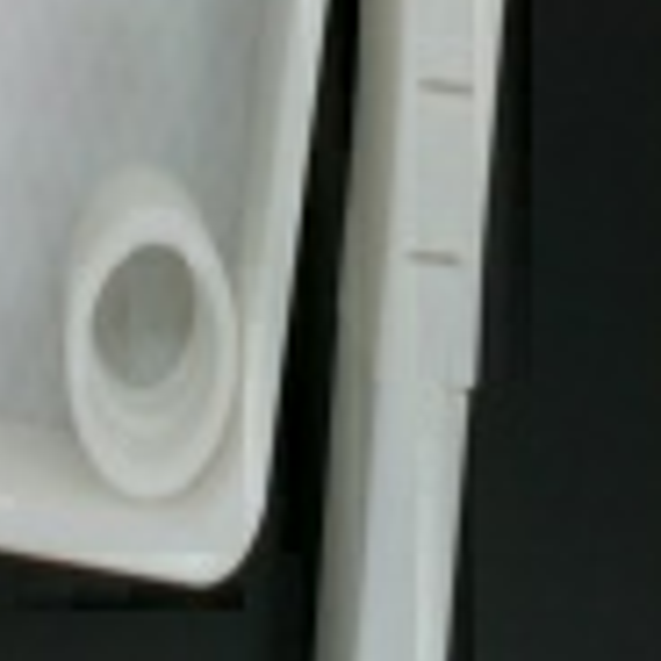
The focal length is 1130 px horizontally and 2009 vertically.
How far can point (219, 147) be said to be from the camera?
24.0cm

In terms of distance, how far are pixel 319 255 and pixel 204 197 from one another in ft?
0.09

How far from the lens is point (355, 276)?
246mm

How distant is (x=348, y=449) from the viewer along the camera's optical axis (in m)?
0.25

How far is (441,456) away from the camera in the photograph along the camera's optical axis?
239 millimetres

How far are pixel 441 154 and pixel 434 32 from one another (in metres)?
0.01

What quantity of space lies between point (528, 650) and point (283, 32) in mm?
113

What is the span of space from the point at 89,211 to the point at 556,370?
113 mm

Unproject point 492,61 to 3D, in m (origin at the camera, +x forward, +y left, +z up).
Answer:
(0.227, -0.032, 0.030)

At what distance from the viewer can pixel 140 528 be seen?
0.22 meters

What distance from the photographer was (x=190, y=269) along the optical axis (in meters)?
0.23

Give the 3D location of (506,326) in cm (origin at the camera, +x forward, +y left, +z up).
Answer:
(26.8, -4.2, 0.1)

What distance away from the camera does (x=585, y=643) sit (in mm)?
288

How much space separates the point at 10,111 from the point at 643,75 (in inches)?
5.65

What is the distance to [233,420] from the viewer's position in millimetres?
228

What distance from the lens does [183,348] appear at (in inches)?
9.48

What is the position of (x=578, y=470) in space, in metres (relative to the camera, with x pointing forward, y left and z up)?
(0.280, -0.061, -0.019)

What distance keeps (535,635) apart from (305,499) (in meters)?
0.06
